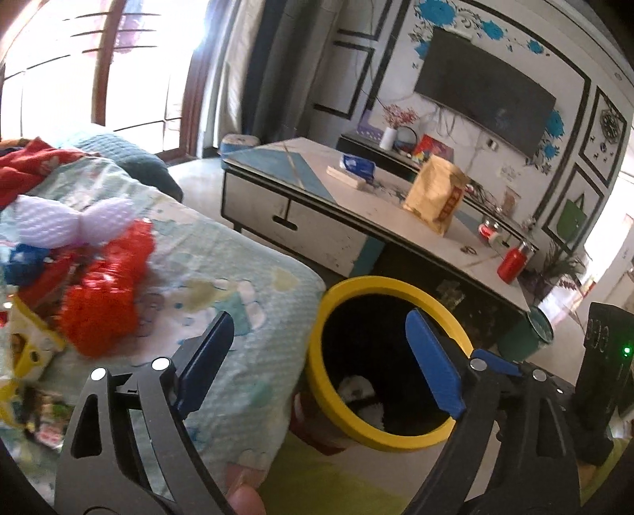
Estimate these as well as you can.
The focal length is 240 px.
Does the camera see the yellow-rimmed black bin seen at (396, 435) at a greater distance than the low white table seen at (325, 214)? No
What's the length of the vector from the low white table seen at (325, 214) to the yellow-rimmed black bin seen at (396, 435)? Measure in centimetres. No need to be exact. 68 cm
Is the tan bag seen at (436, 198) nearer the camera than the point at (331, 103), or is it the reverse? The tan bag seen at (436, 198)
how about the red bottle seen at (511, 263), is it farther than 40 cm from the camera Yes
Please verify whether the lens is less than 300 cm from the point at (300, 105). Yes
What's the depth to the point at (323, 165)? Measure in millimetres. 1033 mm
